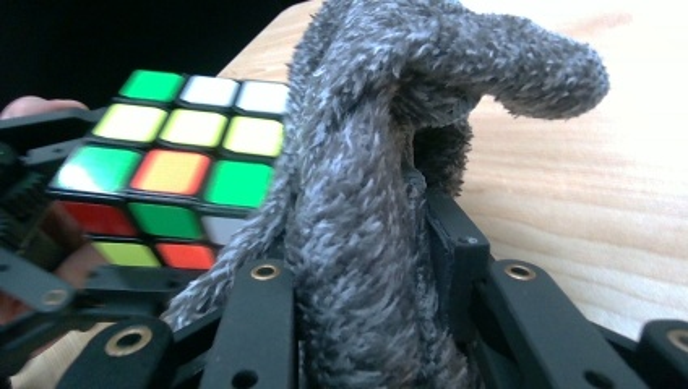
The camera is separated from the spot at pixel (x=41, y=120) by fifteen centimetres.
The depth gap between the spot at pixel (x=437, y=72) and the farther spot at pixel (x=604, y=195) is nine centimetres.
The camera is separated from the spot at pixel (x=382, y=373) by seven centimetres.
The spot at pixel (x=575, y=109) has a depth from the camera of eight centimetres.
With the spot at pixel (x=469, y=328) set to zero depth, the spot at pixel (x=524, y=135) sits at thirteen centimetres.
